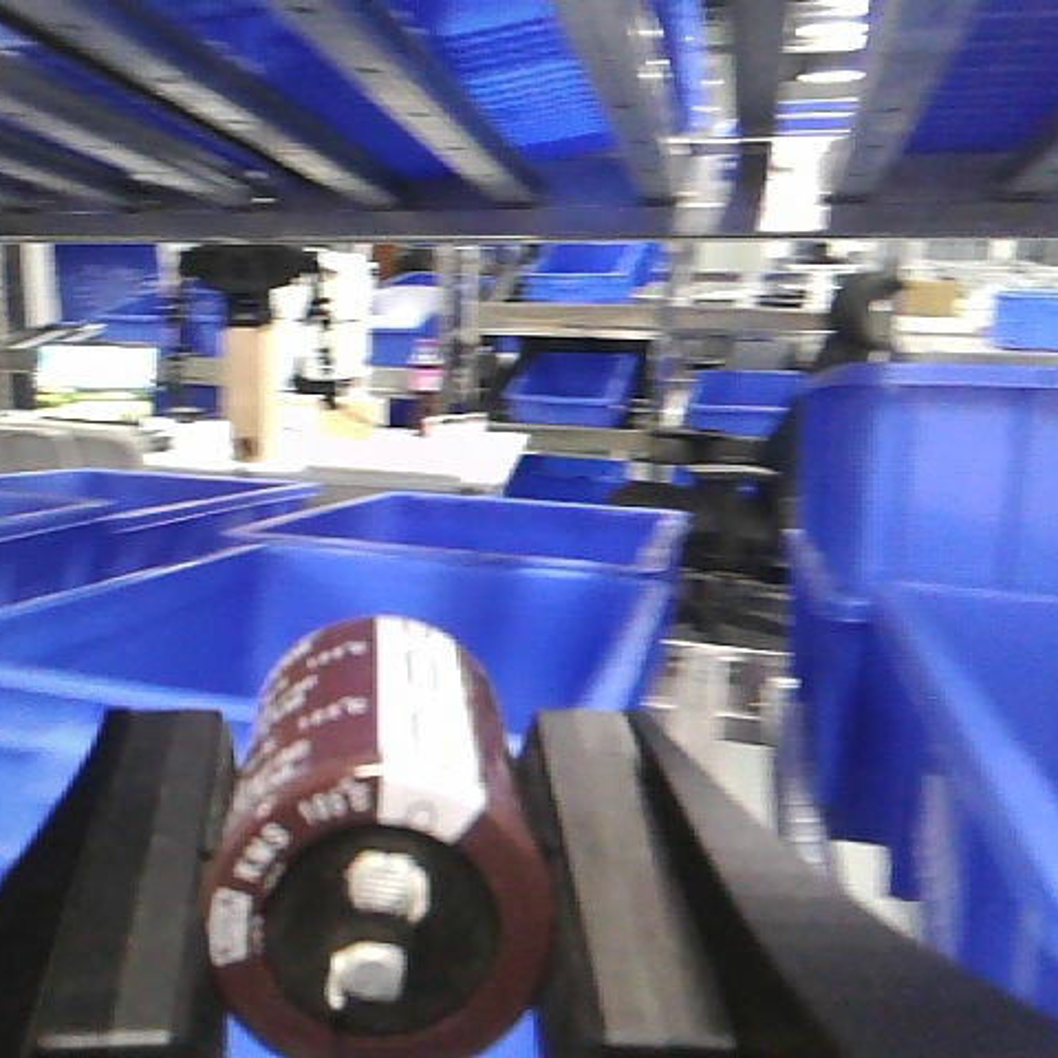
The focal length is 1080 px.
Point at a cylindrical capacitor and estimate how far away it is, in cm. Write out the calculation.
Pixel: (384, 772)
Endpoints: (221, 836), (532, 836)
Apparent span = 532 - 221 = 311 px
Real span ≈ 2.8 cm
Depth = focal length * real span / apparent span = 1080 * 2.8 / 311 = 9.7 cm
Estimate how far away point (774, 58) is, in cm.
73.3
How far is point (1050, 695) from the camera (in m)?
0.684
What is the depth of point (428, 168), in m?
1.078
